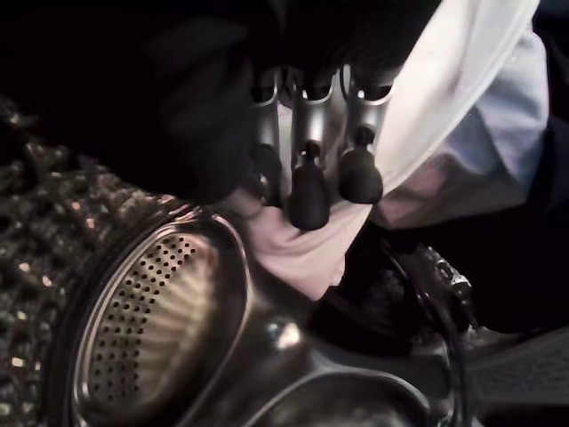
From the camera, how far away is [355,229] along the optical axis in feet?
0.418

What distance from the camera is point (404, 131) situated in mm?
121

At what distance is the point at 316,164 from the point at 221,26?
0.058 metres

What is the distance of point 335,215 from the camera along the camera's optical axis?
0.118 meters

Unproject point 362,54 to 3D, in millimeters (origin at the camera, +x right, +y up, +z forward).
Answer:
(20, 38, 63)

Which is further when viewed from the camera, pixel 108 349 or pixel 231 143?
pixel 108 349

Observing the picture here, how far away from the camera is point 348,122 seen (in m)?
0.097

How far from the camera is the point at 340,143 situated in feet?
0.349

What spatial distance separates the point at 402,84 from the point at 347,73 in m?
0.036

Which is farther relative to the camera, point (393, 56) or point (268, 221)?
point (268, 221)

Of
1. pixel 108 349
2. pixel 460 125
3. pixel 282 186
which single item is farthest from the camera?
pixel 108 349

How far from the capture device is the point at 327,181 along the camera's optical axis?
104 millimetres

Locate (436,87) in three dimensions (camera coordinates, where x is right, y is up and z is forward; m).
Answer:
(0.069, 0.058, 0.117)

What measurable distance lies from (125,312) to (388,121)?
16.66 inches

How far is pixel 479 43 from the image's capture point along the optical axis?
0.367ft

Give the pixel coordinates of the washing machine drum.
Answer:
[133, 347]

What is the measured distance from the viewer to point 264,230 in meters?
0.119
